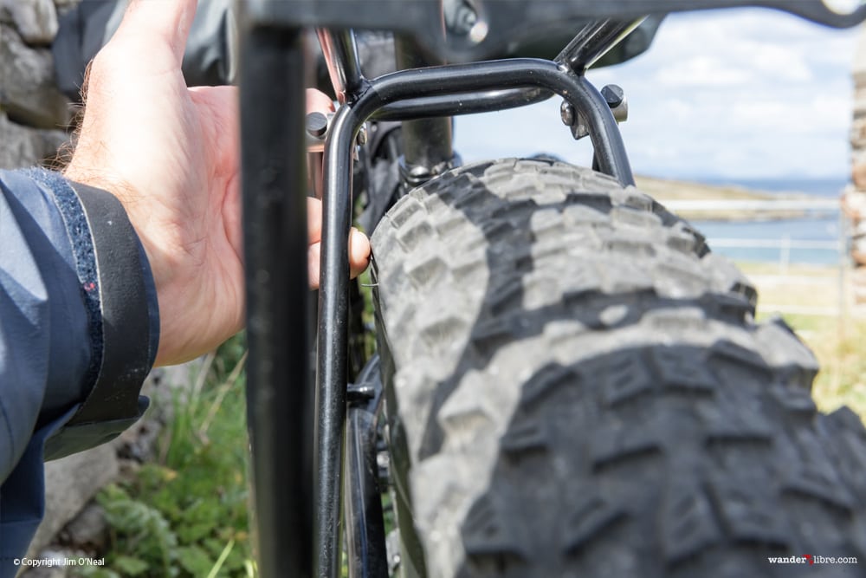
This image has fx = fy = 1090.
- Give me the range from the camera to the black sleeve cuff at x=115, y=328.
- Looks like 49.8 cm.
